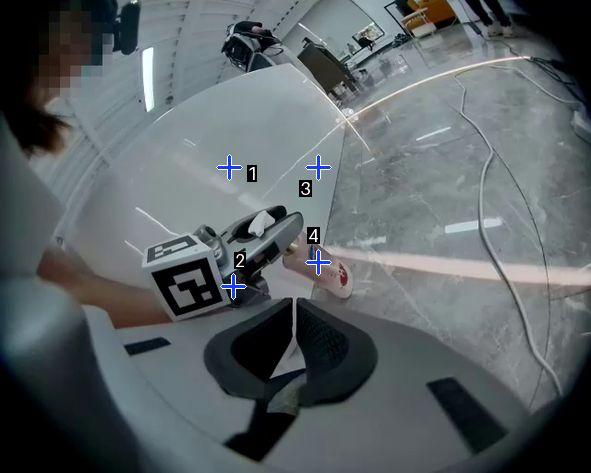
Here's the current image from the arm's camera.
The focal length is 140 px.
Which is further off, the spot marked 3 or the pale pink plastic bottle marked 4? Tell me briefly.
I'd go with the spot marked 3.
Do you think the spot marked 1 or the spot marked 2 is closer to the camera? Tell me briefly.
Pretty sure it's the spot marked 2.
